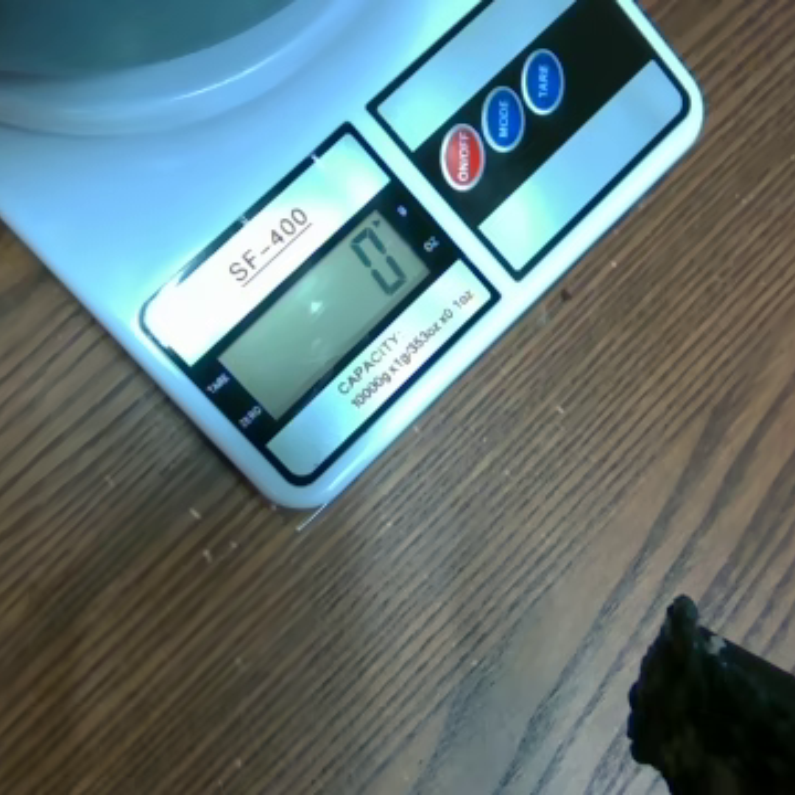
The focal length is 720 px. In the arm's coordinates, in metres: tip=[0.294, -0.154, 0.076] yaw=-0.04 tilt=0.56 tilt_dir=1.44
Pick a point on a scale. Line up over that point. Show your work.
Scale: pixel (308, 197)
Going straight down, the gripper lands at: (289, 568)
Error right in the picture ~ 0.002 m
Error up in the picture ~ 0.086 m
Picture right, in the arm's axes = (cos(yaw), sin(yaw)) = (cos(-0.04), sin(-0.04)) = (0.999, -0.040)
Picture up, in the arm's axes = (-sin(yaw), cos(yaw)) = (0.040, 0.999)
Move = error right * picture right + error up * picture up = 0.002 * (0.999, -0.040) + 0.086 * (0.040, 0.999) = (0.005, 0.086) m
Target = tip + move = (0.294, -0.154) + (0.005, 0.086) = (0.299, -0.068) m
Length of the move = sqrt(0.005**2 + 0.086**2) = 0.086 m
Already lined up (within 0.02 m)? 0.086 >= 0.02, so no
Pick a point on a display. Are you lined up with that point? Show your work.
Display: pixel (363, 277)
Going straight down, the gripper lands at: (289, 568)
Error right in the picture ~ 0.015 m
Error up in the picture ~ 0.070 m
Picture right, in the arm's axes = (cos(yaw), sin(yaw)) = (cos(-0.04), sin(-0.04)) = (0.999, -0.040)
Picture up, in the arm's axes = (-sin(yaw), cos(yaw)) = (0.040, 0.999)
Move = error right * picture right + error up * picture up = 0.015 * (0.999, -0.040) + 0.070 * (0.040, 0.999) = (0.018, 0.069) m
Target = tip + move = (0.294, -0.154) + (0.018, 0.069) = (0.312, -0.085) m
Length of the move = sqrt(0.018**2 + 0.069**2) = 0.071 m
Lined up (within 0.02 m)? 0.071 >= 0.02, so no
